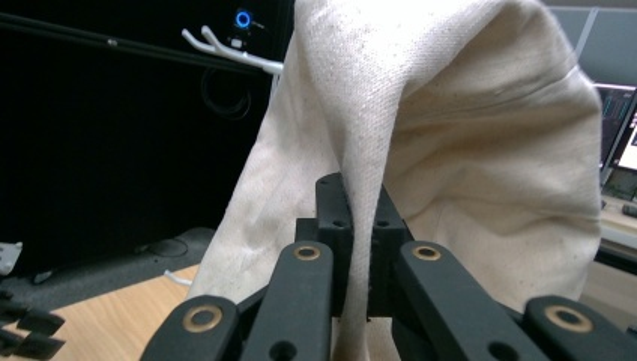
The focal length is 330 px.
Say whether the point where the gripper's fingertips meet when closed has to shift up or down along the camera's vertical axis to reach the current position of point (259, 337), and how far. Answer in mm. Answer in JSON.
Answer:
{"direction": "down", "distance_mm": 17}

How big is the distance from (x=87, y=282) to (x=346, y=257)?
158.9 cm

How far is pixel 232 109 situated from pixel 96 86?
20.53 inches

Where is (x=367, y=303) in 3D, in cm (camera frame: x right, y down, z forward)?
(1.2, 3.1, 8.2)

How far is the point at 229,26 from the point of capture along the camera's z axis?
129.6 cm

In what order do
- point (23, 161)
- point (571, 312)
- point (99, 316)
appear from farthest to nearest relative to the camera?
1. point (23, 161)
2. point (99, 316)
3. point (571, 312)

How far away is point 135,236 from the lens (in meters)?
1.343

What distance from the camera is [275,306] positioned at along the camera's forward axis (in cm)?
5.6

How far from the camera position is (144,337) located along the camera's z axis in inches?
18.76

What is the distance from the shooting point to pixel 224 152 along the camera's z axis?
152.6 cm

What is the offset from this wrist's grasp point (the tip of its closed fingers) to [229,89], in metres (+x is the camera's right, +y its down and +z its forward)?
(-0.399, -0.404, 1.321)

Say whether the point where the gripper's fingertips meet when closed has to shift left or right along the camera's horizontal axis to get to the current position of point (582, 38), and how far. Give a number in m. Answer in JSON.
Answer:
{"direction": "right", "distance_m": 1.591}

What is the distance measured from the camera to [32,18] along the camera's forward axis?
0.904 meters

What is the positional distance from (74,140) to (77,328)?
85.8 centimetres

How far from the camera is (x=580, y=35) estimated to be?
6.444 ft

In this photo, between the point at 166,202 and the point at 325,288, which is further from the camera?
the point at 166,202

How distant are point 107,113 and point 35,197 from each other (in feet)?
1.175

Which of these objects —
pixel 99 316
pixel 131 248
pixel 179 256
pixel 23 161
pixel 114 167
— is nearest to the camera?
pixel 99 316

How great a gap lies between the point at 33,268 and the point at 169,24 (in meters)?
0.988

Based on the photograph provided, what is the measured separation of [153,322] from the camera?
0.506 m

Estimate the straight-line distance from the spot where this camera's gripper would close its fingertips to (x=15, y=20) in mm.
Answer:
1208

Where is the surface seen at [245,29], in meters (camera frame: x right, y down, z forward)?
(-0.300, -0.625, 1.349)

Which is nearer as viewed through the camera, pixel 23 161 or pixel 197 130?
pixel 23 161

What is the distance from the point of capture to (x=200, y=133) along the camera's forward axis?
55.27 inches

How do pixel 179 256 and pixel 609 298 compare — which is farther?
pixel 179 256

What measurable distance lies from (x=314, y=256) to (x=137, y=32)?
1.282 metres

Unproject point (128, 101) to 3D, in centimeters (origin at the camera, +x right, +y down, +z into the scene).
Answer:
(-68.0, -28.2, 116.5)
